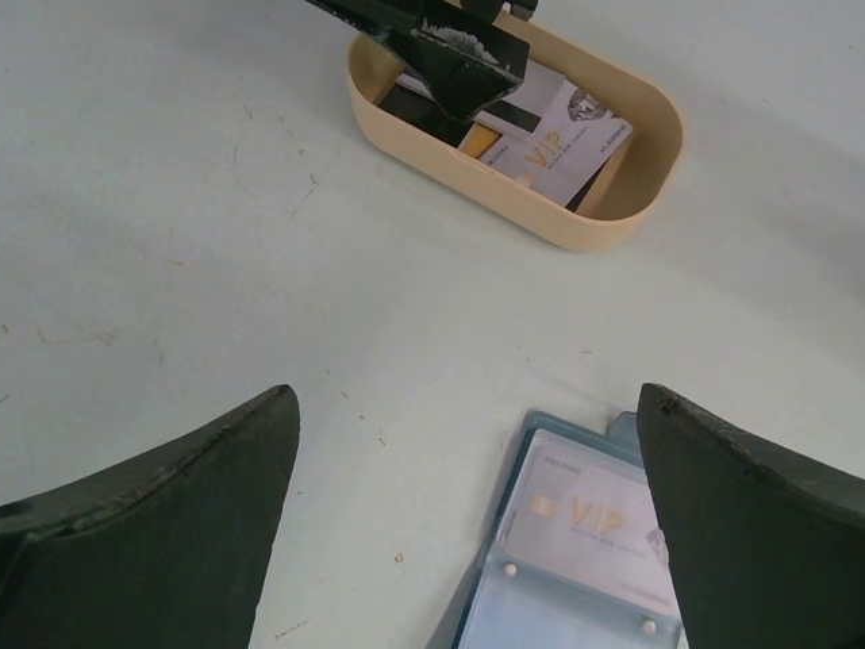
Measured against the beige oval tray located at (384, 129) and the whitish VIP card located at (579, 530), the gripper tips sit closer to the whitish VIP card.
The camera is separated from the card holder located at (535, 607) by 0.27 m.
Taken left-right from the claw, the card holder located at (535, 607) is located 0.03 m right.
